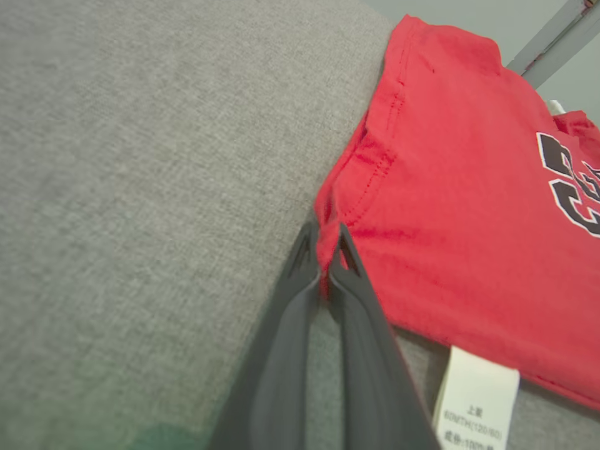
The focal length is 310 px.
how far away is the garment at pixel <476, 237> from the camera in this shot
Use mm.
133

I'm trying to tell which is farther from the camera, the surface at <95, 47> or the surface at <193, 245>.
surface at <95, 47>

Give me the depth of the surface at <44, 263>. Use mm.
80

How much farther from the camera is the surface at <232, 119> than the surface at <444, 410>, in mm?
36

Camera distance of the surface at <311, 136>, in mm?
135

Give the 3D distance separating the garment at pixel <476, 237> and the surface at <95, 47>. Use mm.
181

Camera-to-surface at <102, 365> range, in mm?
75

